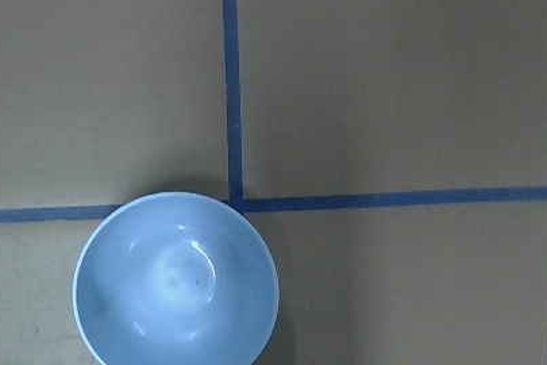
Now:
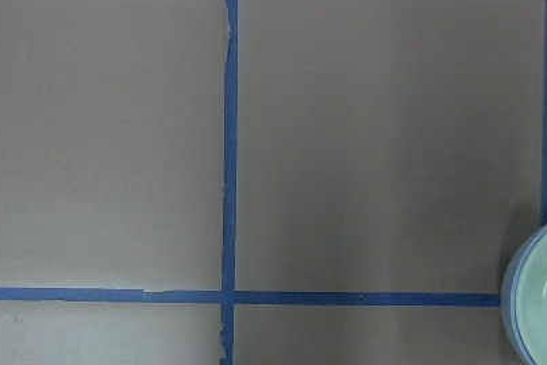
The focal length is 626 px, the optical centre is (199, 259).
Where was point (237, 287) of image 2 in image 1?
[245, 195]
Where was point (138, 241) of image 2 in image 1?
[139, 153]
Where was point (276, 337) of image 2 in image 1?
[287, 245]
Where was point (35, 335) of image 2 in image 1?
[40, 258]
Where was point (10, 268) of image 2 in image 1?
[7, 190]
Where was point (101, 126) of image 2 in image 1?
[91, 30]
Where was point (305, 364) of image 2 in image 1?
[318, 271]
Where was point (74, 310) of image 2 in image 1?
[78, 229]
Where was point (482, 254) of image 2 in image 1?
[498, 148]
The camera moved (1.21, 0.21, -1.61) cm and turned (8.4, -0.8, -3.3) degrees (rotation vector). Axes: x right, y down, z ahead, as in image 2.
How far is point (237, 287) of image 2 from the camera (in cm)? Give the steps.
Same point in image 1: (245, 195)
Lens distortion: small
Without the rotation = (245, 195) rotated by (-8.4, 0.8, 3.3) degrees = (255, 290)
Disparity in x = 255 - 237 = 18 px
Pixels from centre = 255 - 199 = 56 px
Depth = (focal length * move right - pixels from centre * move ahead) / disparity = (626 * 1.21 - 56 * (-1.61)) / 18 = (757.46 - (-90.16)) / 18 = 847.62 / 18 = 47.1 cm
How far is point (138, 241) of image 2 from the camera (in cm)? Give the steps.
Same point in image 1: (139, 153)
Lens distortion: small
Without the rotation = (139, 153) rotated by (-8.4, 0.8, 3.3) degrees = (152, 243)
Disparity in x = 152 - 138 = 14 px
Pixels from centre = 152 - 199 = -47 px
Depth = (focal length * move right - pixels from centre * move ahead) / disparity = (626 * 1.21 - (-47) * (-1.61)) / 14 = (757.46 - 75.67) / 14 = 681.79 / 14 = 48.7 cm
